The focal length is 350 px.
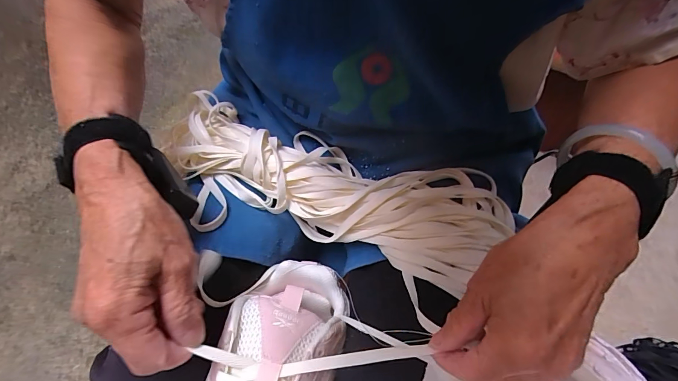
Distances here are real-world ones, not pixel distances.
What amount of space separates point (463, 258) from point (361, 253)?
0.312ft

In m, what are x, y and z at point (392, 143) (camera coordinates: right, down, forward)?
(0.052, -0.045, 0.343)

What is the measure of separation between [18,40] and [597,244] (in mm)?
1693

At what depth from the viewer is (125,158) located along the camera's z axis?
0.737ft

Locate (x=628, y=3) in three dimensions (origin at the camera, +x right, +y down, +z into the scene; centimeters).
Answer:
(17.6, -11.3, 21.5)

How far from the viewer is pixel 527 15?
217mm

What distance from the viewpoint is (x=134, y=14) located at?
0.326m

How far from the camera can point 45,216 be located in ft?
2.557

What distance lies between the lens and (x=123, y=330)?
194mm

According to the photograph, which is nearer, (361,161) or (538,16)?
(538,16)

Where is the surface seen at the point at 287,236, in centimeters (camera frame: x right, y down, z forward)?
(-5.1, 4.5, 34.7)

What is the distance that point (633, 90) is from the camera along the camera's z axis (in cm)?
24.4

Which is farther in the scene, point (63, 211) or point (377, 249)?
point (63, 211)

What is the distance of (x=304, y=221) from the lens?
349 mm

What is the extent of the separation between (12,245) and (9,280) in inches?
3.75

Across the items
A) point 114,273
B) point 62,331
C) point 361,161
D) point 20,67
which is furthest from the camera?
point 20,67

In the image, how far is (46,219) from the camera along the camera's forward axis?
77.2 cm

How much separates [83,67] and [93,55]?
0.047 feet

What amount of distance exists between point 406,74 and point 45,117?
3.521 ft

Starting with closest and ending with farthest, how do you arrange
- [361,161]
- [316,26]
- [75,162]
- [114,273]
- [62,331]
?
[114,273]
[75,162]
[316,26]
[361,161]
[62,331]

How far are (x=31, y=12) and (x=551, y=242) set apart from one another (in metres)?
1.869

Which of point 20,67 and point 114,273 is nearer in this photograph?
point 114,273

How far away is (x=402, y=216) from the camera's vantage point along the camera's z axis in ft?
1.029
